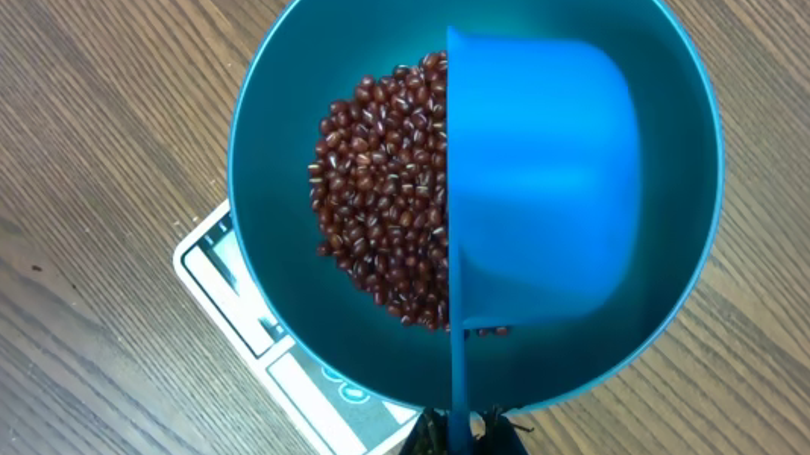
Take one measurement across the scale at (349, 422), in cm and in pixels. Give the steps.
Actual span ≈ 15.4 cm
Edge pixels: (188, 233), (384, 451)
Span in pixels = √((384 - 188)² + (451 - 233)²) = 293 px
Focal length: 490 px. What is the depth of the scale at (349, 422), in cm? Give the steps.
Distance = focal length × actual span / span in pixels = 490 × 15.4 / 293 = 25.8 cm
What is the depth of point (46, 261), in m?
0.276
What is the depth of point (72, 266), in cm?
27.5
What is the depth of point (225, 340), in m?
0.274
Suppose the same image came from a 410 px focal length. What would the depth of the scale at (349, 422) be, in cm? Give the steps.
Distance = focal length × actual span / span in pixels = 410 × 15.4 / 293 = 21.5 cm
